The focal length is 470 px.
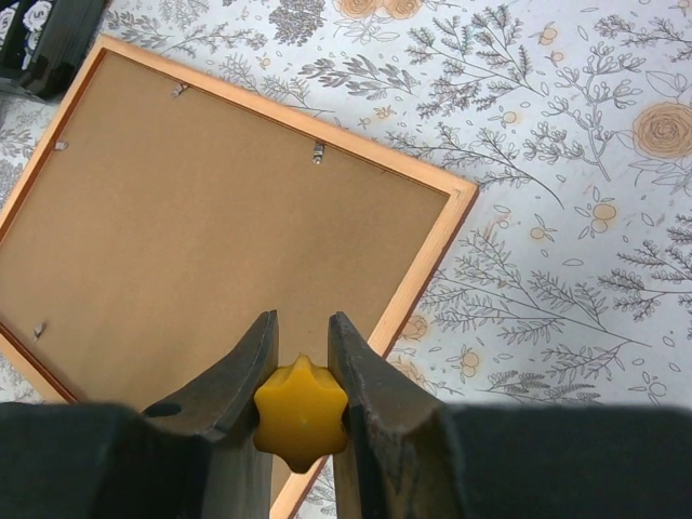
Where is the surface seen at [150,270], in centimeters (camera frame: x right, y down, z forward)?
(-17.7, 1.0, 40.9)

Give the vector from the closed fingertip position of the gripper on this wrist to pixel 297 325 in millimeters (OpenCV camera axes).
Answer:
(-24, 31, 208)

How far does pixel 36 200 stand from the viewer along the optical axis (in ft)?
1.556

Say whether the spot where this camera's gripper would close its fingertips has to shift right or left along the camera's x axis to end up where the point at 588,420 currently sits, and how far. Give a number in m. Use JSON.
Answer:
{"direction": "right", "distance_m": 0.031}

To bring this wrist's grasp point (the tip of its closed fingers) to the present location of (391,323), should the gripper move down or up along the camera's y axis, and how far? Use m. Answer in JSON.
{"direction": "down", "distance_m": 0.025}

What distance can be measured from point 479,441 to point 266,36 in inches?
18.49

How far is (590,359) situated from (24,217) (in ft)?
1.772

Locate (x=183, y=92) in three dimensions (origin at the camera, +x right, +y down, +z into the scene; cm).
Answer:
(-15.9, -16.3, 44.4)

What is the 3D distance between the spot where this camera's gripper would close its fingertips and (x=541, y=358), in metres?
0.219

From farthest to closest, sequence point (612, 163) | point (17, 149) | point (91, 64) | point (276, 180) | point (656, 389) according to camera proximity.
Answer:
point (17, 149) > point (91, 64) > point (276, 180) > point (612, 163) > point (656, 389)

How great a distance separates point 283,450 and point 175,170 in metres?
0.384

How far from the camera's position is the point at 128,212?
16.98 inches

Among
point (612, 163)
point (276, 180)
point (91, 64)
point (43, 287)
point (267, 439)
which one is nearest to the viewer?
point (267, 439)

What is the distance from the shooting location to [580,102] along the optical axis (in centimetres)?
34.0

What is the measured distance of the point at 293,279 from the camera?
0.366 meters

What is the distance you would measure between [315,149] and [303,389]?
316 millimetres

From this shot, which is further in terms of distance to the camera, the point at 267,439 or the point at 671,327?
the point at 671,327

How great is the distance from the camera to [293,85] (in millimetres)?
416

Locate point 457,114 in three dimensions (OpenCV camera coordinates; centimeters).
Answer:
(8.4, -11.1, 36.4)

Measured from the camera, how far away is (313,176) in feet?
1.249

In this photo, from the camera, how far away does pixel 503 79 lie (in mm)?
360

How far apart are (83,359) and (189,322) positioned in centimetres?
11.9

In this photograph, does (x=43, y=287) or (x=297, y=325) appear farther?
(x=43, y=287)

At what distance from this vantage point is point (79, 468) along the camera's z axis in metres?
0.029

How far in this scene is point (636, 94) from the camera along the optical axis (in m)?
0.330

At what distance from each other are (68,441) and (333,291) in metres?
0.325
